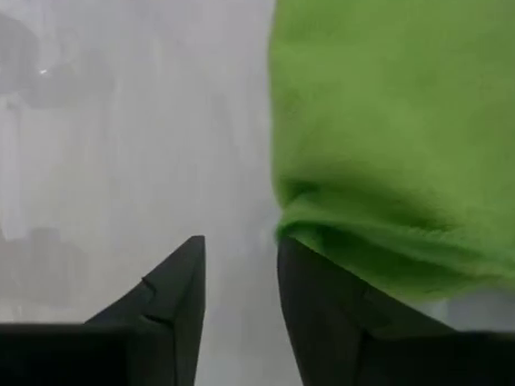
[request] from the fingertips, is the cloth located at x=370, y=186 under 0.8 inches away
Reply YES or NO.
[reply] NO
